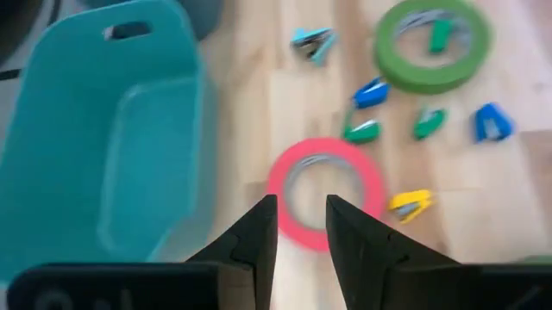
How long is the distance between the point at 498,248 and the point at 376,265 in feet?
0.905

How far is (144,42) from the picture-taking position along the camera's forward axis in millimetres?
336

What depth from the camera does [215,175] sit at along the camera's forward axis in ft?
1.101

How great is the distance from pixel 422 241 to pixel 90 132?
1.337 feet

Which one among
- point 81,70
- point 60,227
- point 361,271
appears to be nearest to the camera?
point 361,271

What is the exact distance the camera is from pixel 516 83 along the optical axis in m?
0.301

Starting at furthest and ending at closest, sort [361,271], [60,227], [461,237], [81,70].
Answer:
[81,70]
[60,227]
[461,237]
[361,271]

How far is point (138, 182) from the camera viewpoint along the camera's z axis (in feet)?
1.175

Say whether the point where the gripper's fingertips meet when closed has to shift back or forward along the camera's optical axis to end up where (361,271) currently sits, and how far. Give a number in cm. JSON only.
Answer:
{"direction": "back", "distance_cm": 3.7}

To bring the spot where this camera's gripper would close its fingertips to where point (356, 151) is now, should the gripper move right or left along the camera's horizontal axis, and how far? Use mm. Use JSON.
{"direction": "right", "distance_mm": 72}

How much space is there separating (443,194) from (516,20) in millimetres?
228

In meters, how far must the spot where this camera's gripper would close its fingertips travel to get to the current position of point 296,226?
0.178

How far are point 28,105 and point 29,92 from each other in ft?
0.049

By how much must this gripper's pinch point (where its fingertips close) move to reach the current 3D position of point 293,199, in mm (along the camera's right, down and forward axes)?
(8, 27, 203)

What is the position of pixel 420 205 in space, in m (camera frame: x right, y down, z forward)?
(0.139, 0.047, 0.271)

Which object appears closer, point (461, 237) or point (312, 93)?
point (461, 237)

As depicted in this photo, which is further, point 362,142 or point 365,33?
point 365,33

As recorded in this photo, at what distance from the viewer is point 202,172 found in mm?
284

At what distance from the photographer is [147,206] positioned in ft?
1.138

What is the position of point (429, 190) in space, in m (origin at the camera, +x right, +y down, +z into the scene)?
(0.157, 0.034, 0.286)

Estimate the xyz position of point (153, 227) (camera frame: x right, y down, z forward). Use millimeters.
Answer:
(-150, 85, 336)

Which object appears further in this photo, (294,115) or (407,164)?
(294,115)

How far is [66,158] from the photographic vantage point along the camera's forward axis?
1.056ft

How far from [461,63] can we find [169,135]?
0.356 m

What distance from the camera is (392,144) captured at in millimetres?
309

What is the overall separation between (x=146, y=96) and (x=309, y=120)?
238 mm

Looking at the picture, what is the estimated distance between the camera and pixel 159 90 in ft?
1.301
